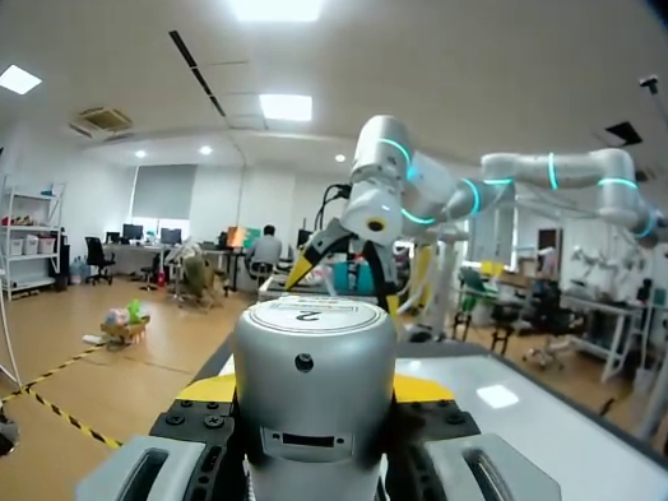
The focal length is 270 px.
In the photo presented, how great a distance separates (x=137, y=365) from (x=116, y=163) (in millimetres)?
4625

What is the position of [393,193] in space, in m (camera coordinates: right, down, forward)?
(0.090, -0.087, 0.398)

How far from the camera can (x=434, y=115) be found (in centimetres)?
278.0

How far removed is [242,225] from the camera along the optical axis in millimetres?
4675

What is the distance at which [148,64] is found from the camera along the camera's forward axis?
1.657 meters

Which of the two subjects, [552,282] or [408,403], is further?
[552,282]

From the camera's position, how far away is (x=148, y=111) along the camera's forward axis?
261.1 centimetres

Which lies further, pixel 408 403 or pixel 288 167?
pixel 288 167

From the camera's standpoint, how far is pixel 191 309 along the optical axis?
10.420 ft

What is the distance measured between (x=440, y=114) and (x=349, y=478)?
3.387 m

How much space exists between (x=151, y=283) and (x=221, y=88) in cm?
365.8

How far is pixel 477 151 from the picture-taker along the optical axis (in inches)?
138.22

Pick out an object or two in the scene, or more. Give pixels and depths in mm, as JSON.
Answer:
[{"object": "probe", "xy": [315, 379], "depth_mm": 63}]

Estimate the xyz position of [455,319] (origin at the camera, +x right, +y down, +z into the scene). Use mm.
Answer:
(1218, 672, 2436)

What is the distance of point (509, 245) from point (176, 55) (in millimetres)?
5752

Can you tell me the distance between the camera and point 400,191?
419mm

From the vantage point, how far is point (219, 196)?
4.608 meters
